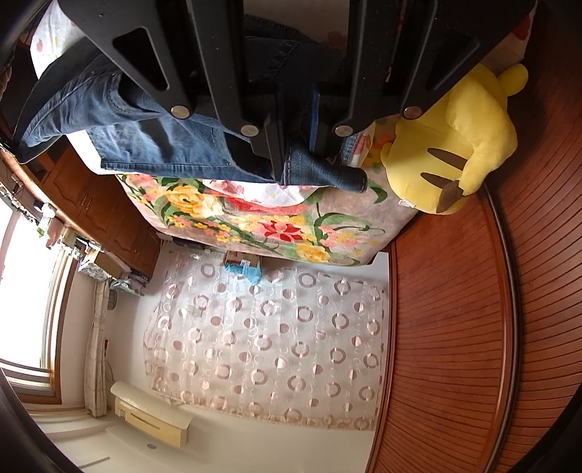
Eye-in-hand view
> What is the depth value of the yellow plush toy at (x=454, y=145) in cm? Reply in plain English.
Roughly 32.2 centimetres.
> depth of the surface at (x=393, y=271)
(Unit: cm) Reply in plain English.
Maybe 105.1 centimetres.
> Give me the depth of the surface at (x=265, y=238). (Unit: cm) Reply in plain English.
The camera is 116.9 centimetres from the surface at (x=265, y=238).
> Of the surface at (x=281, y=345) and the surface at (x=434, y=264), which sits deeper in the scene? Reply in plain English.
The surface at (x=281, y=345) sits farther back.
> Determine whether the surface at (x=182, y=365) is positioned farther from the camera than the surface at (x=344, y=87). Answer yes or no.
Yes
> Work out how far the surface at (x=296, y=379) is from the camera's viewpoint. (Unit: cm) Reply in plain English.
About 151.8 centimetres.
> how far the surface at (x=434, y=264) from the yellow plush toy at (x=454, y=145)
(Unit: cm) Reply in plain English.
Straight line: 50.8 centimetres.
